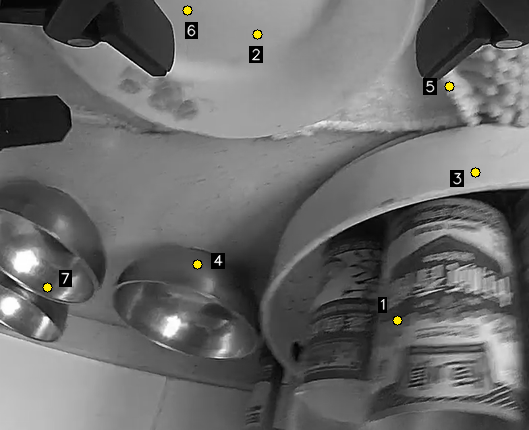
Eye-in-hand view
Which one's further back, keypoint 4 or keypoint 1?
Keypoint 4
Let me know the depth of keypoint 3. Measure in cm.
About 20.1 centimetres
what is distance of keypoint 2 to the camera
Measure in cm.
About 21.0 centimetres
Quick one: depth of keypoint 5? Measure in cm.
About 20.4 centimetres
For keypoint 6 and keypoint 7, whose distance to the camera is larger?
Keypoint 7
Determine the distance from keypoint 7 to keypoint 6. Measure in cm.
About 27.7 centimetres
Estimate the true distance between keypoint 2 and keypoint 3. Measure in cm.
About 11.4 centimetres
